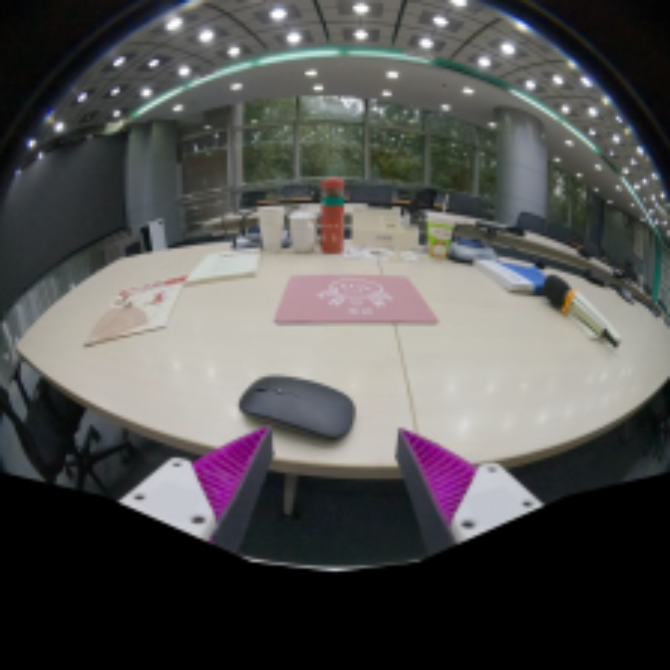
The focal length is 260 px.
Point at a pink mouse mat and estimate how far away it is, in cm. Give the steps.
Position in the image: (354, 300)
Edges: (282, 299), (423, 299)
Apparent size = 423 − 282 = 141 px
True size ≈ 26.0 cm
Distance from the camera = focal length × true size ÷ apparent size = 260 × 26.0 ÷ 141 = 47.9 cm
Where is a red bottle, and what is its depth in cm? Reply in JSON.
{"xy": [333, 222], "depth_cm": 68.7}
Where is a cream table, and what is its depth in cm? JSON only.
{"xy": [480, 375], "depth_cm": 29.1}
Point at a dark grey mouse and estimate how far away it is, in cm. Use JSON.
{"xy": [297, 405], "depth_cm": 23.2}
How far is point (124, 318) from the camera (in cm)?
40.4
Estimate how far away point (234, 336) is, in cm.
36.1
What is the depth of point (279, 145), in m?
4.176
